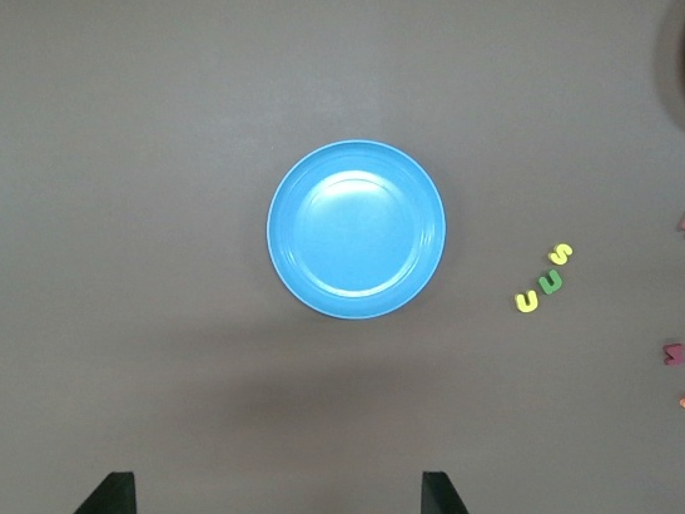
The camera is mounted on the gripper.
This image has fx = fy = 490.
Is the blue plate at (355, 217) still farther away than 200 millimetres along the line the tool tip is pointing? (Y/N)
Y
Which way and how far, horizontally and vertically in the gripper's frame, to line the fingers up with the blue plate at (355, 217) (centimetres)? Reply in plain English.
To center the blue plate at (355, 217) on the tool axis, the gripper moves 6 centimetres right and 12 centimetres up.
